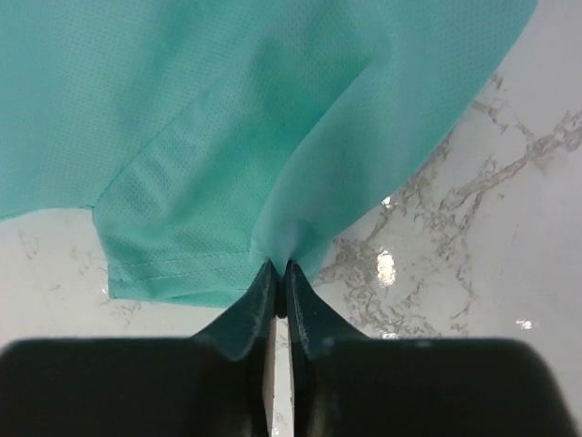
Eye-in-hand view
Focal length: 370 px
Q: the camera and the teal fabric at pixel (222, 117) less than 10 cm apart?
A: No
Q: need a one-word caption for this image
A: Grasping
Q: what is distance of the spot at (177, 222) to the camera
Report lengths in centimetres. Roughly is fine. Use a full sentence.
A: Looking through the camera, the spot at (177, 222) is about 15 cm away.
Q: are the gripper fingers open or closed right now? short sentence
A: The fingers are closed at the tips, pinching the cloth.
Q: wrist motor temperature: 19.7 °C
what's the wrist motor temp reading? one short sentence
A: The wrist motor temperature reads 19.7 °C.
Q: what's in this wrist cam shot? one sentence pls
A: A black gripper is pinching a piece of teal fabric over a white, grey-veined marble-look surface.
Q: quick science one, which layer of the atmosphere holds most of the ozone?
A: The stratosphere
